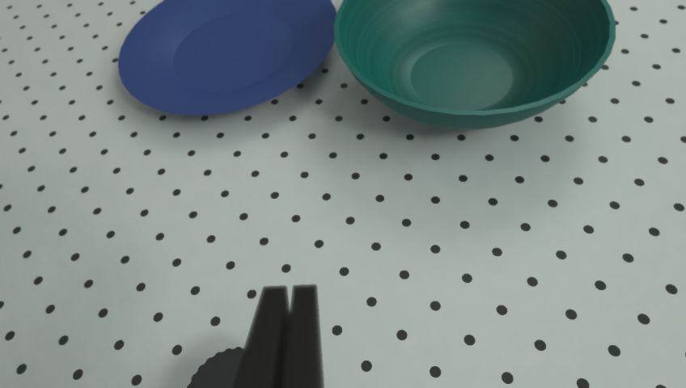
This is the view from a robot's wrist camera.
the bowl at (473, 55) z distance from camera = 32.4 centimeters
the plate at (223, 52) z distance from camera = 35.6 centimeters
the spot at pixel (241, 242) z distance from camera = 26.3 centimeters
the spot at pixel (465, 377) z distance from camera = 20.9 centimeters
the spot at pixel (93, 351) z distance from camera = 23.6 centimeters
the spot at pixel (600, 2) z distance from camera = 27.3 centimeters
